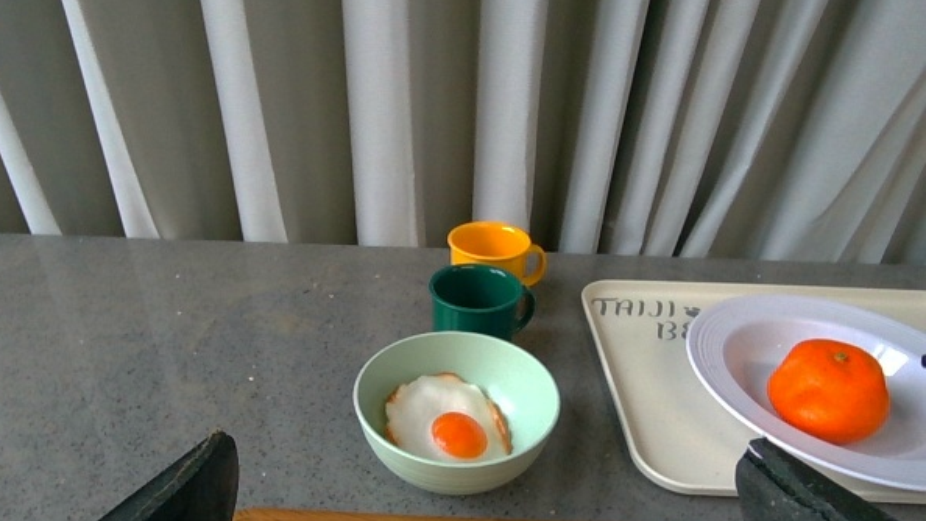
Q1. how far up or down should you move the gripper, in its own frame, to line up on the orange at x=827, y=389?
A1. 0.172 m down.

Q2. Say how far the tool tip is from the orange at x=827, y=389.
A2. Approximately 0.399 m.

